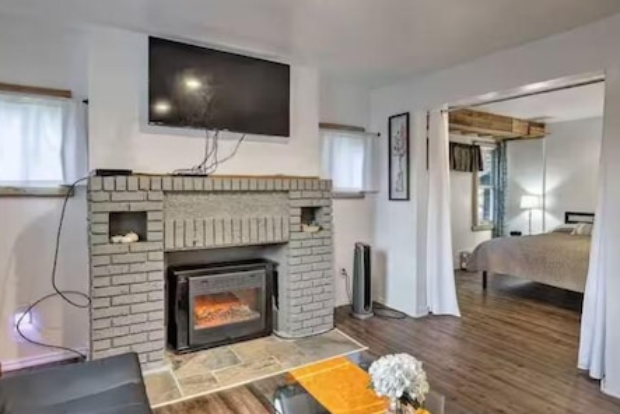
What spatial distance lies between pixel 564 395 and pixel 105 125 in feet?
11.3

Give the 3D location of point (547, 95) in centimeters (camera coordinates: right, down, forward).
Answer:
(260, -122, 421)

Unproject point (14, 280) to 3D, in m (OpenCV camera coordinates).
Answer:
(-1.94, 0.49, 3.06)

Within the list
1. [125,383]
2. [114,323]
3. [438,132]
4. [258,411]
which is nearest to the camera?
[125,383]

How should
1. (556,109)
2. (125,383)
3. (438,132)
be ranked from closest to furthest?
1. (125,383)
2. (438,132)
3. (556,109)

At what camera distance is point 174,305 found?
127 inches

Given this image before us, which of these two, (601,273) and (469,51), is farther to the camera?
(469,51)

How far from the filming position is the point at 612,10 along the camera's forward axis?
2202mm

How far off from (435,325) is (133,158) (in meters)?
2.85

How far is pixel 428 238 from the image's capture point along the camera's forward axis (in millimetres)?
3928

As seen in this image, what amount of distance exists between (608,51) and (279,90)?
93.2 inches

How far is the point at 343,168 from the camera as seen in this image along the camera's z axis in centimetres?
420

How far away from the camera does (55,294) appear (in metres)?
3.17

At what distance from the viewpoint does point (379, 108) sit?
4311mm

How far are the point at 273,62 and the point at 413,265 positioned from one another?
7.37 feet

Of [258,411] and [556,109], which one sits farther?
[556,109]

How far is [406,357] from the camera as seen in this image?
5.08 ft

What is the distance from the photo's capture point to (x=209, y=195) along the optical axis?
3.22 meters

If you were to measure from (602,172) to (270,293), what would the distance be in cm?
260

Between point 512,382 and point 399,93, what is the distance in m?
2.77

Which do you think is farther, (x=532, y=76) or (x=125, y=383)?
(x=532, y=76)

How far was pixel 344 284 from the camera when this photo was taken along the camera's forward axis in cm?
432

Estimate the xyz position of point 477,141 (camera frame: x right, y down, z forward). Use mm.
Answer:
(2774, -1073, 6500)
